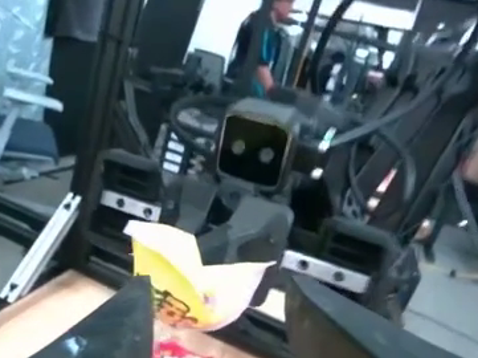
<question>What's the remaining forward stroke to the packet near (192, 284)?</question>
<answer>about 5.5 cm</answer>
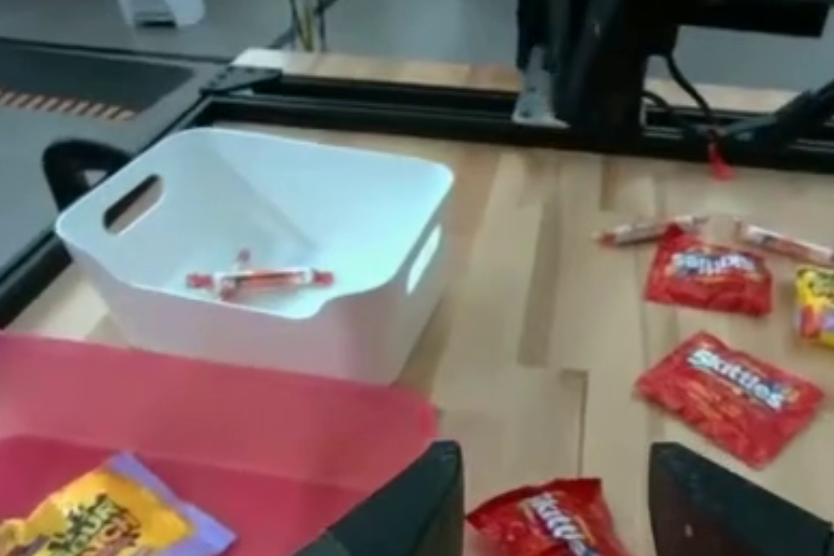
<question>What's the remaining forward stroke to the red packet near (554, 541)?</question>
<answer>about 16.3 cm</answer>
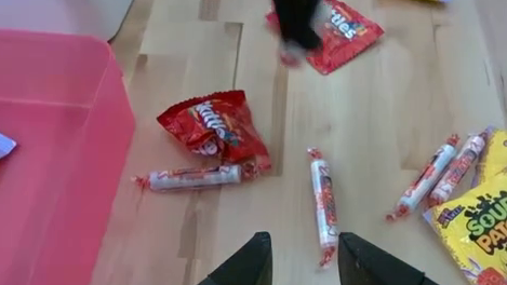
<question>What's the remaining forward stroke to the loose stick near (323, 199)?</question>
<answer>about 12.6 cm</answer>
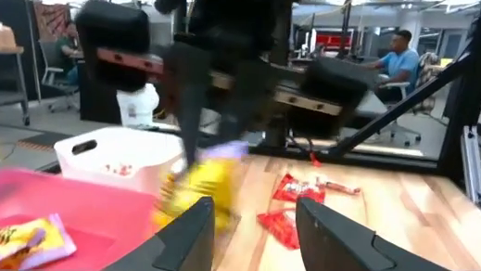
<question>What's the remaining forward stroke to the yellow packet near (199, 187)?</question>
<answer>about 4.3 cm</answer>
